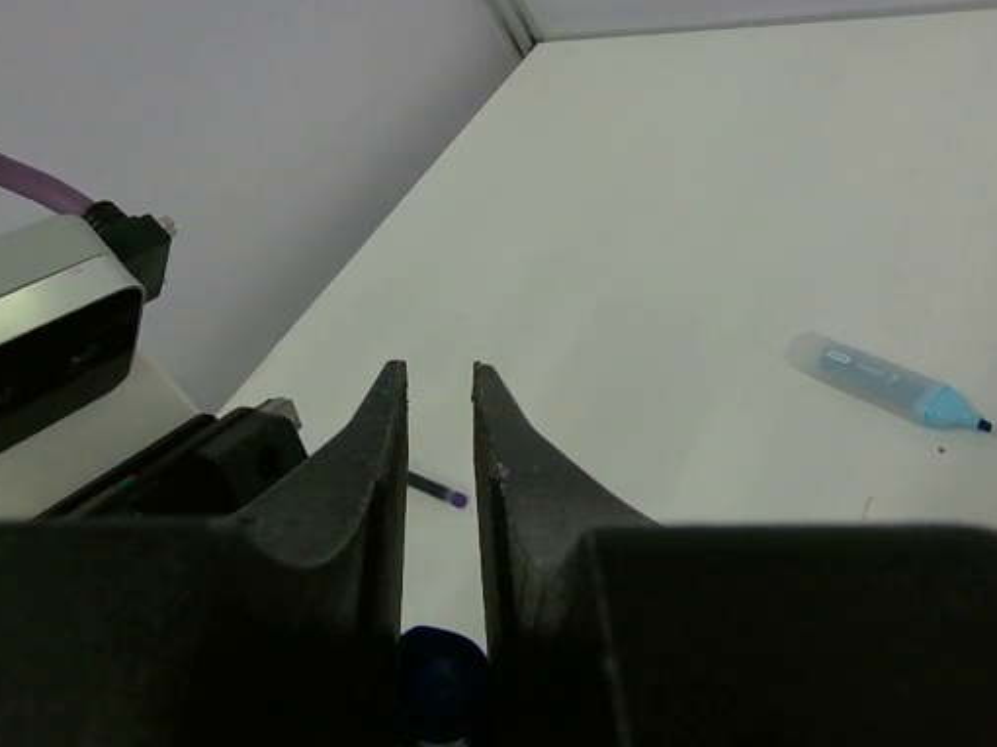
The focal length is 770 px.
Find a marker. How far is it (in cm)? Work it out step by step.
Position in the image: (921, 399)
Endpoints: (787, 346), (993, 428)
Apparent span = sqrt((993 - 787)^2 + (428 - 346)^2) = 222 px
True span ≈ 10.7 cm
Distance from the camera = focal length * true span / apparent span = 770 * 10.7 / 222 = 37.1 cm
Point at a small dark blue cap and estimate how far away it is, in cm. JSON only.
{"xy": [440, 663], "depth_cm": 9.0}
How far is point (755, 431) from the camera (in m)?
0.417
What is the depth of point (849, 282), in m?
0.451
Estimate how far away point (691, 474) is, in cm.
42.0
